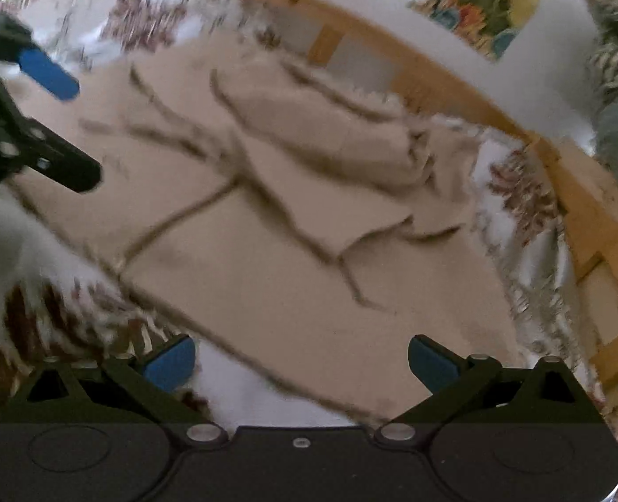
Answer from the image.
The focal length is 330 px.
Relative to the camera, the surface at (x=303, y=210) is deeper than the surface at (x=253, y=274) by 0.077 m.
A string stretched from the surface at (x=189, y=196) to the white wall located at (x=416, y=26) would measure 0.664 m.
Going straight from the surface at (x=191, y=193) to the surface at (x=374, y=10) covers 0.644 m.
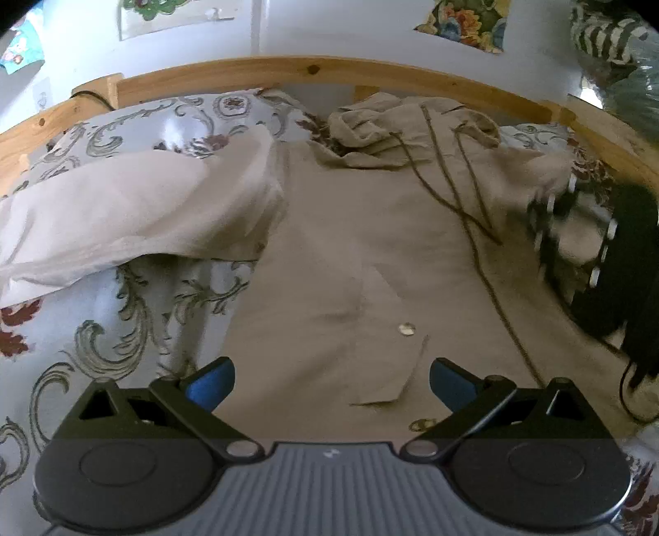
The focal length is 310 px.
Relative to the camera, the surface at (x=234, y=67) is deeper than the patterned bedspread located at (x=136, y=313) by 0.218 m.
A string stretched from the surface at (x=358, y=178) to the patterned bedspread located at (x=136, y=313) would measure 0.349 m.
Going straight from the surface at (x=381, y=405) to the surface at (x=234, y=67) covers 0.589 m.
